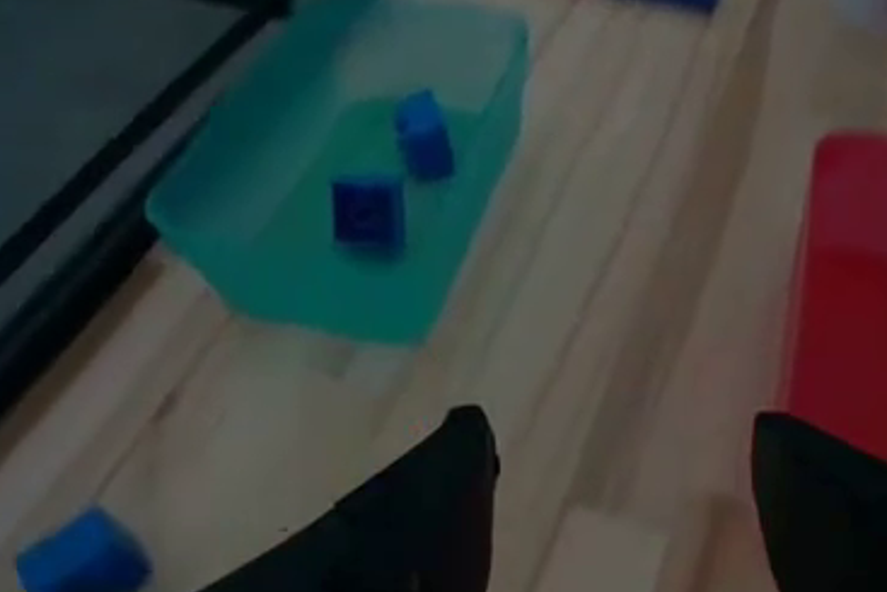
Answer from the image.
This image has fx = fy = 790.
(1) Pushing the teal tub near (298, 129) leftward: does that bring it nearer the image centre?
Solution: no
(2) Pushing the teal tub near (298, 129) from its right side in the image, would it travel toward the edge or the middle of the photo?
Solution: the edge
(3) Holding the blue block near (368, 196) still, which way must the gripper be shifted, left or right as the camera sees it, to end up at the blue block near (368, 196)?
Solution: left
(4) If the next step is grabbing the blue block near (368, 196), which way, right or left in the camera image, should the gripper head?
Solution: left
